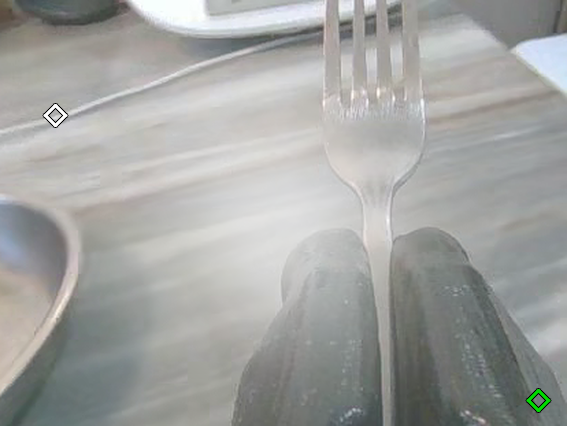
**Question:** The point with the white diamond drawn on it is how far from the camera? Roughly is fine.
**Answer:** 37 cm

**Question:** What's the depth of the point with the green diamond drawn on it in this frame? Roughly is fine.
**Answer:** 6 cm

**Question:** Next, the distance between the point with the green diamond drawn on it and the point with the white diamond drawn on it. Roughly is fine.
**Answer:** 37 cm

